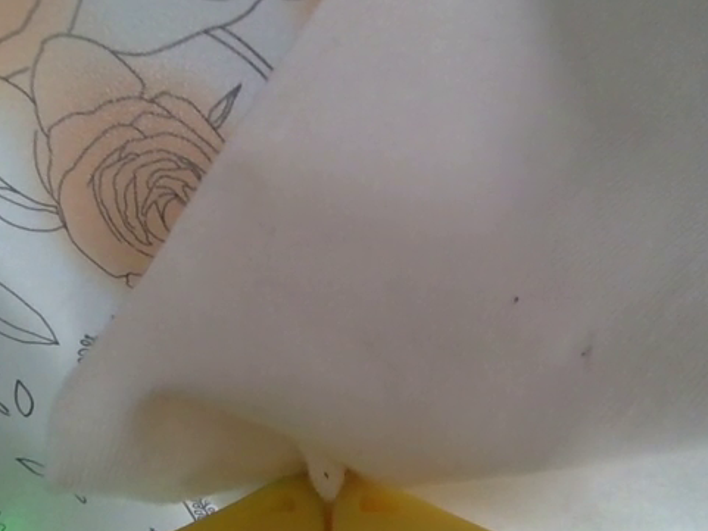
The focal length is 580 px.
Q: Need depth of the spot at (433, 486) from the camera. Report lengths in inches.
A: 3.5 in
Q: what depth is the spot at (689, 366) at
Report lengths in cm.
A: 8.1 cm
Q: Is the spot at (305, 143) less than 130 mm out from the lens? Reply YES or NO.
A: YES
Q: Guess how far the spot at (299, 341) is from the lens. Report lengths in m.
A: 0.079 m
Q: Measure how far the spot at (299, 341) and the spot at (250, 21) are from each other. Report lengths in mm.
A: 41 mm
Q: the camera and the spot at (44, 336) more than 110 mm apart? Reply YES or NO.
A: NO
